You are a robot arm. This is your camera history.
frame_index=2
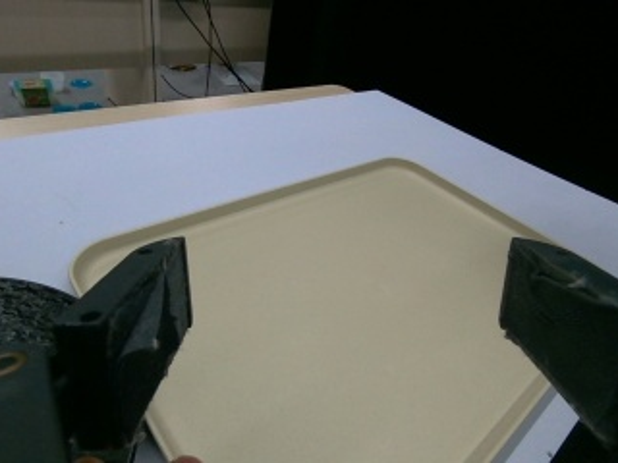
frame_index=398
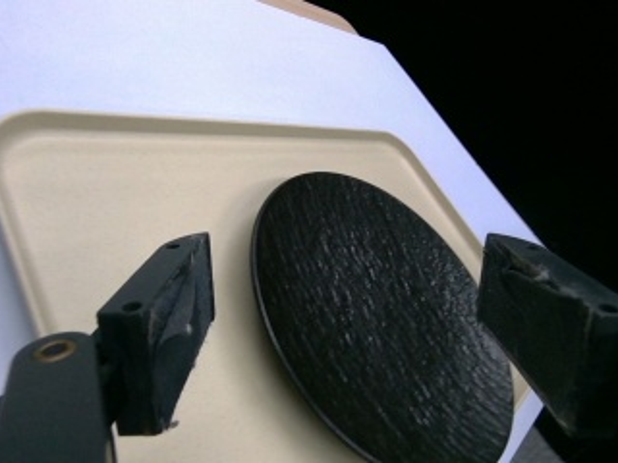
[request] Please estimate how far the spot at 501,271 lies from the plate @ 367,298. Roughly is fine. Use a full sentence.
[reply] In the real scene, the spot at 501,271 and the plate @ 367,298 are separated by 0.19 m, point to point.
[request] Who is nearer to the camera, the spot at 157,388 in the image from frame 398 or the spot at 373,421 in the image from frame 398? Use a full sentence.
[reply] Of the two, the spot at 157,388 in the image from frame 398 and the spot at 373,421 in the image from frame 398, the one nearest the camera is the spot at 157,388 in the image from frame 398.
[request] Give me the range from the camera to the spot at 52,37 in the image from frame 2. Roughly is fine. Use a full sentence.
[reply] As far as I can tell, the spot at 52,37 in the image from frame 2 is 0.98 m from the camera.
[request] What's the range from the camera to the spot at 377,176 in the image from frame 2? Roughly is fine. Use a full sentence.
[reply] The range from the camera to the spot at 377,176 in the image from frame 2 is 0.48 m.
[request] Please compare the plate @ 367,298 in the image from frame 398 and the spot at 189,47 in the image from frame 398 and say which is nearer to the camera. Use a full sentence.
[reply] Between the plate @ 367,298 in the image from frame 398 and the spot at 189,47 in the image from frame 398, the lens is nearest to the plate @ 367,298 in the image from frame 398.
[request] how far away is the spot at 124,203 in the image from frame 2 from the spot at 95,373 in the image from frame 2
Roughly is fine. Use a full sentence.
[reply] The estimated distance from the spot at 124,203 in the image from frame 2 to the spot at 95,373 in the image from frame 2 is 0.33 m.
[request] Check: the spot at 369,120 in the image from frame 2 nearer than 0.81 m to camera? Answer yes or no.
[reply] Yes
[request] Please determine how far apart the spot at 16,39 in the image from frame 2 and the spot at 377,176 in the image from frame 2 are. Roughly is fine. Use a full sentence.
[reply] The spot at 377,176 in the image from frame 2 lies at a distance from the spot at 16,39 in the image from frame 2 of about 0.94 m.
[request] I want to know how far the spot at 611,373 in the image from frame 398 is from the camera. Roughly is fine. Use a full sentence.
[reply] Along the camera's viewing axis, the spot at 611,373 in the image from frame 398 is 0.07 m out.
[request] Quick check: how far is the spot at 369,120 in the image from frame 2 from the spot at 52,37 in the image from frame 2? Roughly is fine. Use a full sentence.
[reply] The spot at 369,120 in the image from frame 2 and the spot at 52,37 in the image from frame 2 are 0.83 m apart.
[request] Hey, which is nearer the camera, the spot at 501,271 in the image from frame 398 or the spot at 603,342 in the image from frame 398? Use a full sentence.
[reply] Of the two, the spot at 501,271 in the image from frame 398 and the spot at 603,342 in the image from frame 398, the one nearest the camera is the spot at 603,342 in the image from frame 398.
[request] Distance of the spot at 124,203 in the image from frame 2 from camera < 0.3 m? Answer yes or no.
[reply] No
